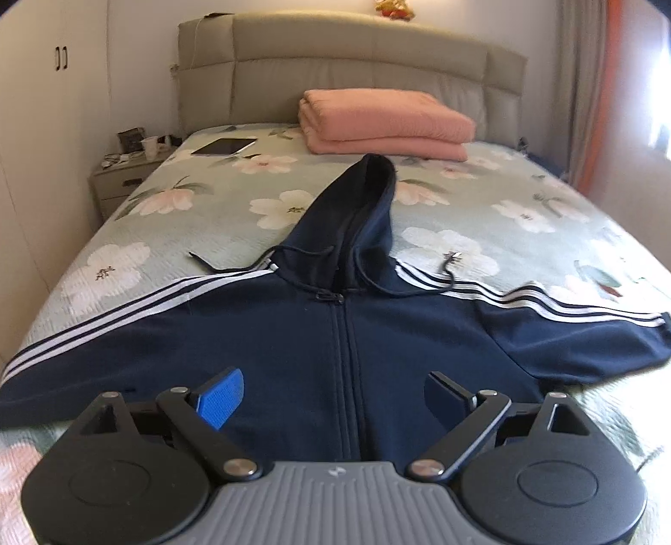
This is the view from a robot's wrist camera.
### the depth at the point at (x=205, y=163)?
92.9 cm.

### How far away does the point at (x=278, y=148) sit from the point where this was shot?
106.8 cm.

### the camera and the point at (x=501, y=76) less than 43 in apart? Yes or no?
No.

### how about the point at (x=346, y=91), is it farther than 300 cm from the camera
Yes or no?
No.

